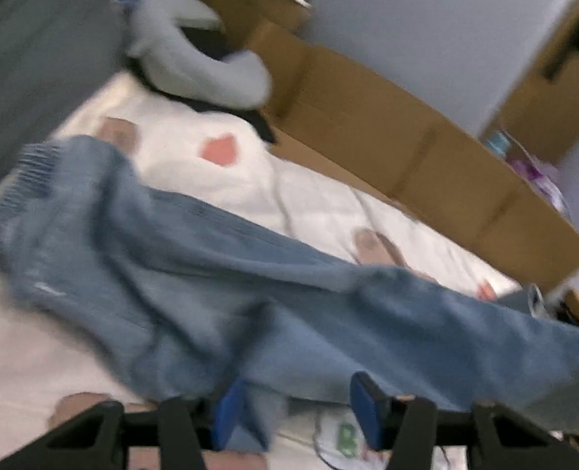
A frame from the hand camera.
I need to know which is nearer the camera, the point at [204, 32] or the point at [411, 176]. the point at [204, 32]
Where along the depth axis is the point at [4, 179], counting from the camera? roughly 39.9 cm
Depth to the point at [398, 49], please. roughly 66.3 cm
